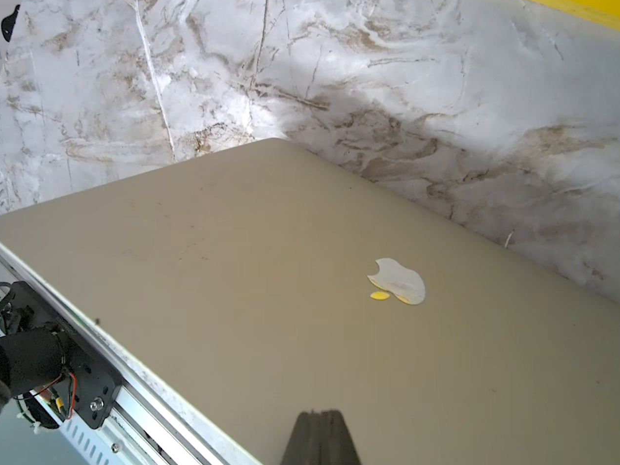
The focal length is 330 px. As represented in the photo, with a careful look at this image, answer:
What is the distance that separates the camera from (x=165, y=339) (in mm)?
99

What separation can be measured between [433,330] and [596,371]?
0.084 meters

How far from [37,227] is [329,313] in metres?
0.114

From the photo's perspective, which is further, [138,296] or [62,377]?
[62,377]

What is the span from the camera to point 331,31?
29.4 cm

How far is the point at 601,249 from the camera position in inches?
8.87

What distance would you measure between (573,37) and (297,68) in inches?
8.35

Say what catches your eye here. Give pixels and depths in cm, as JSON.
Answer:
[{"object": "laptop lid", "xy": [366, 329], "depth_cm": 11.8}]

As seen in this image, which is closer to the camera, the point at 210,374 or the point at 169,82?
the point at 210,374

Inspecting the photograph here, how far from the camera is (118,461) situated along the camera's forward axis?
0.381 meters

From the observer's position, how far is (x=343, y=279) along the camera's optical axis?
0.445 feet

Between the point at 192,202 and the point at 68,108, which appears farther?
the point at 68,108

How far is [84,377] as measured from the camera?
389mm

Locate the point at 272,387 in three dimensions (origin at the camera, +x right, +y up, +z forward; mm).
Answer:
(-11, -41, 94)

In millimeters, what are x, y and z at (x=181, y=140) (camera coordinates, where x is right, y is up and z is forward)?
(-133, 89, 351)

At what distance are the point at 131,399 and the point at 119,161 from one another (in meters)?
0.251

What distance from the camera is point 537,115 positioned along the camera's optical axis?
239mm

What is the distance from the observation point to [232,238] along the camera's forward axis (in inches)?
5.50
